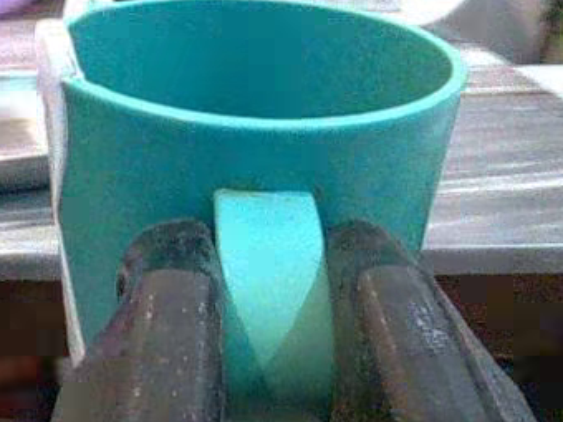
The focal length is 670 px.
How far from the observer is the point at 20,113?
42.6cm

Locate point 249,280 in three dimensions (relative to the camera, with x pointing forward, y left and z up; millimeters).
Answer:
(83, 4, -9)

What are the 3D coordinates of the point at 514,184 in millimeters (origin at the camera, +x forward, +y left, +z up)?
(408, -133, 15)

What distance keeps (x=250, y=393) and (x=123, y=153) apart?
4.0 cm

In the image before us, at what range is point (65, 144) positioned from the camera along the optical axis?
10.7 cm

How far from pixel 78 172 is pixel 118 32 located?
1.97 inches

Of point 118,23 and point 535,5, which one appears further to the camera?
point 535,5

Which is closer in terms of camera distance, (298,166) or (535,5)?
(298,166)

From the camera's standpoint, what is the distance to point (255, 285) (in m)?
0.083

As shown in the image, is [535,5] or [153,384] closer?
[153,384]

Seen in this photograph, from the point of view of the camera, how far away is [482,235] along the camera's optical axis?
0.352 m

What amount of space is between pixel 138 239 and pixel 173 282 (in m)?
0.018

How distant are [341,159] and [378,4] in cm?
61.5

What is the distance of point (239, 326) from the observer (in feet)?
0.262

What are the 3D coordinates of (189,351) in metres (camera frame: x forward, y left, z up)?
(0.064, 0.009, -0.014)

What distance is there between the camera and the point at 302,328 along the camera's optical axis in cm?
8.1

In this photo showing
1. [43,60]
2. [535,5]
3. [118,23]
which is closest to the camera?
[43,60]

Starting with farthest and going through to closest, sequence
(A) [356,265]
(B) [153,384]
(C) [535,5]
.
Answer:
(C) [535,5]
(A) [356,265]
(B) [153,384]

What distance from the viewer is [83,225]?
114 millimetres

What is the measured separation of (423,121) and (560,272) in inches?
10.97

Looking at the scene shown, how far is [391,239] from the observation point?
0.089 meters

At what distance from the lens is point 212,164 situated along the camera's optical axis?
9.3 cm
